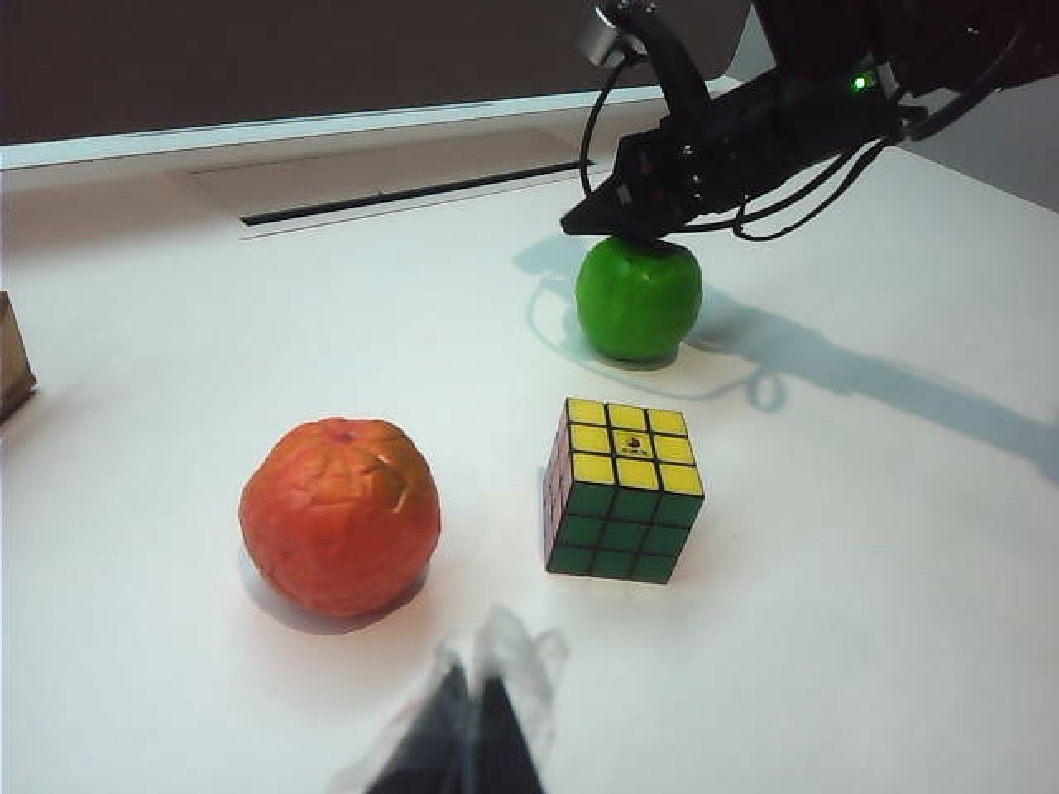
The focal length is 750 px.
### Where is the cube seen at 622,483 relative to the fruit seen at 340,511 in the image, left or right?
right

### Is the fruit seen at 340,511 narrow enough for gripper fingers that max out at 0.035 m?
Nope

